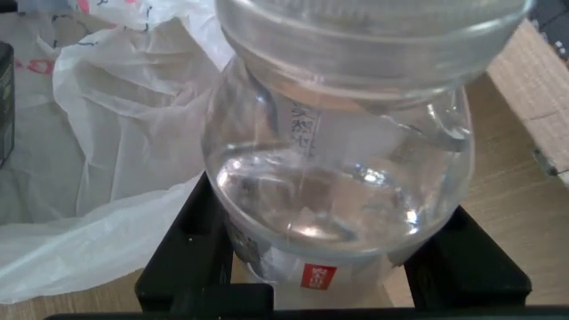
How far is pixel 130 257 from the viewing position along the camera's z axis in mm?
160

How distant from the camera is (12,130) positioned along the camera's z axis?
19.0 centimetres

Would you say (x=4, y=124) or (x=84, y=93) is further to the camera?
(x=84, y=93)

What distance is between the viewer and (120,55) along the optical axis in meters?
0.275

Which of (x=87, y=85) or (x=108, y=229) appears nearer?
(x=108, y=229)

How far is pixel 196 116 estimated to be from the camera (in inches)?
11.81

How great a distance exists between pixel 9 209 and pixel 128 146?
8.9cm

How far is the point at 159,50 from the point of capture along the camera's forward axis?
0.984 feet

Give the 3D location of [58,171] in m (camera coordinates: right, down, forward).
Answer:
(-0.170, 0.009, 0.215)

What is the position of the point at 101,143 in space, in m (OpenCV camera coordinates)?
(-0.153, -0.013, 0.241)

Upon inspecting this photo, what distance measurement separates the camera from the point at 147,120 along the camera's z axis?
0.895 ft

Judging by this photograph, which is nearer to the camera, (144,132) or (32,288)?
(32,288)

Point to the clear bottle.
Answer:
(338,178)

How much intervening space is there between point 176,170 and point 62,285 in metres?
0.134

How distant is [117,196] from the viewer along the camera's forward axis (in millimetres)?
230

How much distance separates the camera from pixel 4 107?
0.527 feet

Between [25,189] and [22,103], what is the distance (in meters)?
0.071

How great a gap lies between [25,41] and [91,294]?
0.214 metres
